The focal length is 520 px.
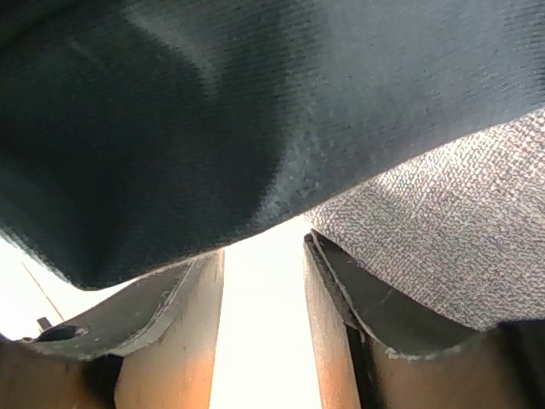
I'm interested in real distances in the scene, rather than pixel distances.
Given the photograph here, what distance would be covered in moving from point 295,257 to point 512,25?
0.108m

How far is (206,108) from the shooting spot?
0.079 meters

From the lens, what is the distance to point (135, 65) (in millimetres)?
75

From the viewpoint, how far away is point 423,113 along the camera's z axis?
80 millimetres

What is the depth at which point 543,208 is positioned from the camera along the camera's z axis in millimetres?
98

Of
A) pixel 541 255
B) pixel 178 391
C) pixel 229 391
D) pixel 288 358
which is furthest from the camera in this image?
pixel 229 391

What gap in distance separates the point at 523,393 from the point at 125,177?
6.7 cm

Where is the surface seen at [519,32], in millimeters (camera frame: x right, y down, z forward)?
(36, -25, 74)

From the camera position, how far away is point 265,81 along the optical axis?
7.6cm

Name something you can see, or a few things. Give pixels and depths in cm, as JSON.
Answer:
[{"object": "hanging garment", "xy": [246, 68], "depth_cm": 7.5}]

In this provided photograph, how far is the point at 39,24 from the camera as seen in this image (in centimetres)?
7.2

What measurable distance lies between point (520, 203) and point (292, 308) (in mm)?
98

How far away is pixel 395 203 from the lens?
0.127 metres

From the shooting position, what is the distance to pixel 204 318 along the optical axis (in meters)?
0.098

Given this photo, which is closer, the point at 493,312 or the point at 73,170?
the point at 73,170

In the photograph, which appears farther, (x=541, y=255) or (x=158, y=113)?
(x=541, y=255)

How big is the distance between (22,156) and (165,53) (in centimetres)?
2.9

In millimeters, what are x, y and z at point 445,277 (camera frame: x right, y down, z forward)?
(41, 17, 123)
